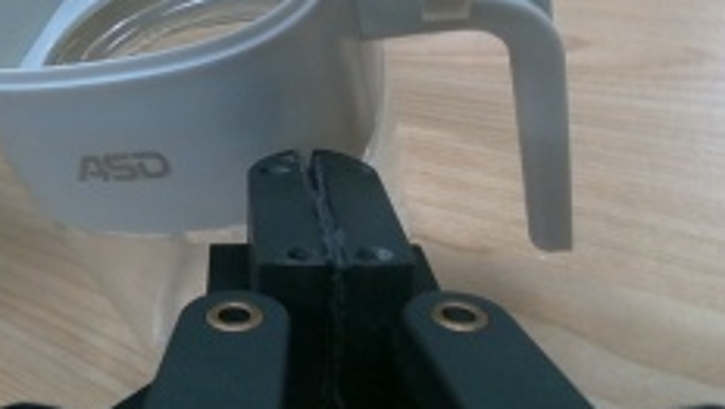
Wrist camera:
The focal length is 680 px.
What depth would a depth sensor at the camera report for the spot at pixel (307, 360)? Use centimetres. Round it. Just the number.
8
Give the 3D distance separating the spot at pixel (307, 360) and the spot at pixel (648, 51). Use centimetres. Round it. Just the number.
19
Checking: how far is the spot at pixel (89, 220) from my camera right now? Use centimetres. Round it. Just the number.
13
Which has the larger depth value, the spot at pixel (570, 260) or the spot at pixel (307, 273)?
spot at pixel (570, 260)
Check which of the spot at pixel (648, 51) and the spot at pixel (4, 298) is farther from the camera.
spot at pixel (648, 51)
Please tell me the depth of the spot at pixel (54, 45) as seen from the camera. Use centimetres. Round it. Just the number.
14
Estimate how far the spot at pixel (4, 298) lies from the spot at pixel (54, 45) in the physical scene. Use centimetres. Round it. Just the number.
11
